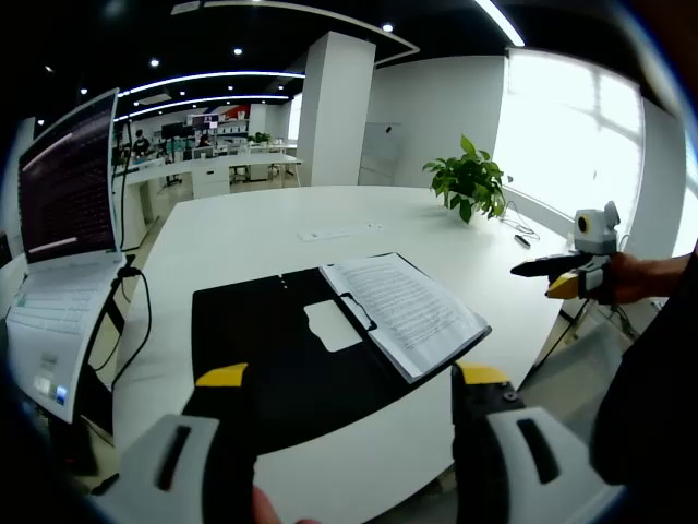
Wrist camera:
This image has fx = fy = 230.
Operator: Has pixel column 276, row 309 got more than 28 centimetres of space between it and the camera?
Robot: yes
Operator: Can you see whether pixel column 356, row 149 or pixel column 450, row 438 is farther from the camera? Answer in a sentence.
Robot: In terms of distance to the camera, between pixel column 356, row 149 and pixel column 450, row 438 the larger belongs to pixel column 356, row 149.
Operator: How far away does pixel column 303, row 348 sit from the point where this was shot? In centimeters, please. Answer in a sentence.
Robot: The distance from the camera to pixel column 303, row 348 is 31.1 centimetres.
